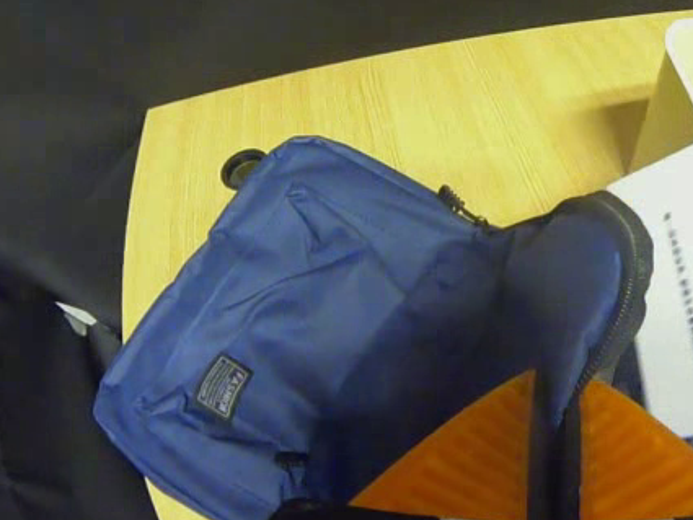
Q: Depth reading at the spot at (95, 180), in mm? A rough figure will do. Leave out the unit.
A: 639
Q: Does the spot at (194, 214) appear closer to the camera than the spot at (152, 377) in this picture?
A: nope
Q: Give the depth of the spot at (416, 80) relative to the camera. Measure in mm. A rough figure will do. Leave out the unit.
A: 566
Q: Tell me the distance between the spot at (630, 445) and the spot at (194, 214). Measure in mm. A rough figure will do. Leave out the unit.
A: 507
Q: What's the depth to the spot at (238, 74), in mm? A rough figure will do. Leave out the unit.
A: 584
Q: Can you tell how far the spot at (543, 499) is from the camera, in mm? A rough figure will do. Leave out the unit.
A: 87
